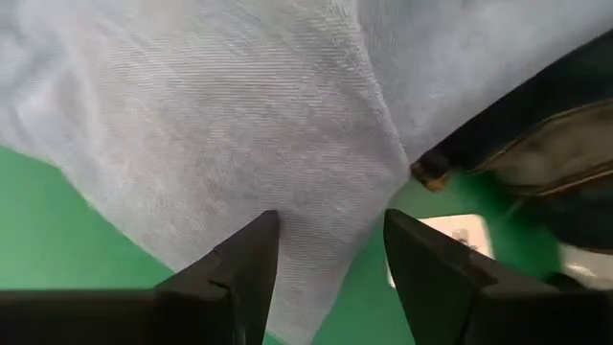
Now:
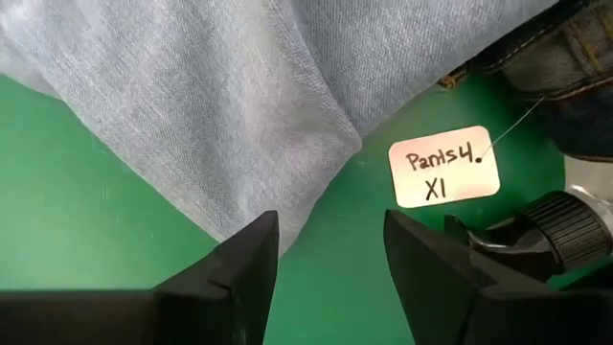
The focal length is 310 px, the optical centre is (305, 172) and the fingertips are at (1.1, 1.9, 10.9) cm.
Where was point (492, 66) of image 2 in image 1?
[476, 168]
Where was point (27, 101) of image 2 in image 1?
[30, 171]
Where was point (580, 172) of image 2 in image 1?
[575, 257]
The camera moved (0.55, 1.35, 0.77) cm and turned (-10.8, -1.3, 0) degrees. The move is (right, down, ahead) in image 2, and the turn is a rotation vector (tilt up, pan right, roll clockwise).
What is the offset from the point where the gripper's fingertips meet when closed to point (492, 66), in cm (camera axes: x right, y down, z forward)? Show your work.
Same point in image 1: (476, 168)
Lens distortion: small
Corrected for the turn = (476, 168) rotated by (10.8, 1.3, 0) degrees = (489, 108)
Parallax in y = 108 - 66 = 42 px
Pixels from centre = 108 - 172 = -64 px
Depth = (focal length * move down - pixels from centre * move ahead) / parallax = (310 * 1.35 - (-64) * 0.77) / 42 = (418.5 - (-49.28)) / 42 = 467.78 / 42 = 11.1 cm
Right of the camera = (x - centre x) * depth / focal length = (492 - 305) * 11.1 / 310 = 6.7 cm
Down from the camera = (y - centre y) * depth / focal length = (66 - 172) * 11.1 / 310 = -3.8 cm
Offset = (right, down, depth) - fingertips = (6.7, -3.8, 11.1) - (1.1, 1.9, 10.9) = (5.6, -5.7, 0.2) cm
Would the fingertips close on that exact spot? no
